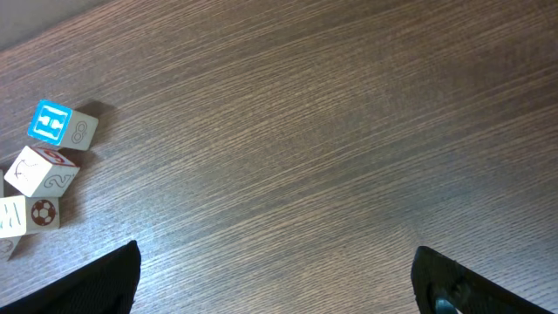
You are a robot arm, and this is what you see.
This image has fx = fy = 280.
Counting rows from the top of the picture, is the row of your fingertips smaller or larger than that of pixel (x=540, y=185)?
Larger.
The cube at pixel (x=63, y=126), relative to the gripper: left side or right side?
Left.
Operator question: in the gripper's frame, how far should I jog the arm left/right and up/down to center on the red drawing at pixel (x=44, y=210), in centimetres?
18.6 cm to the left; 6.1 cm down.
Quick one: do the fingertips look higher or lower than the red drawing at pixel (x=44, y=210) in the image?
Lower.
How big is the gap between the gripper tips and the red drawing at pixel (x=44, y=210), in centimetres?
22.6 cm.
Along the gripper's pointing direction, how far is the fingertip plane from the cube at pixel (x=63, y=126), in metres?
0.133 m.
